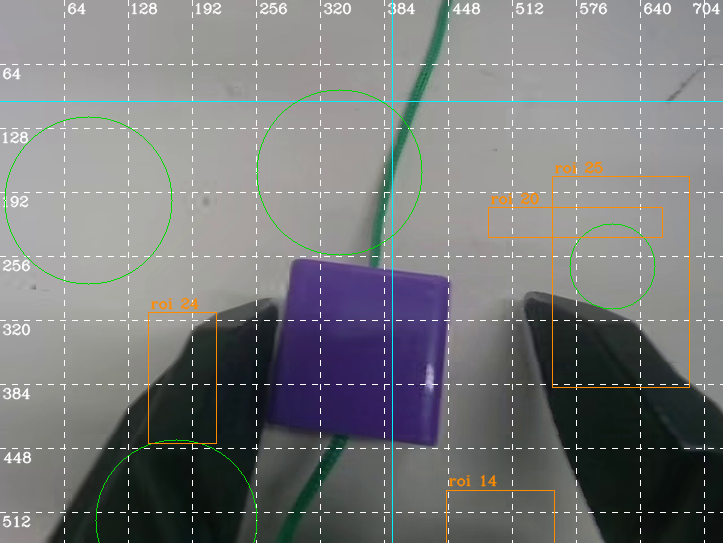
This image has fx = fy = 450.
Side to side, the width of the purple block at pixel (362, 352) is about 3.1 centimeters.
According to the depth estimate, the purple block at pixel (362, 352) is 8.2 centimeters from the camera.
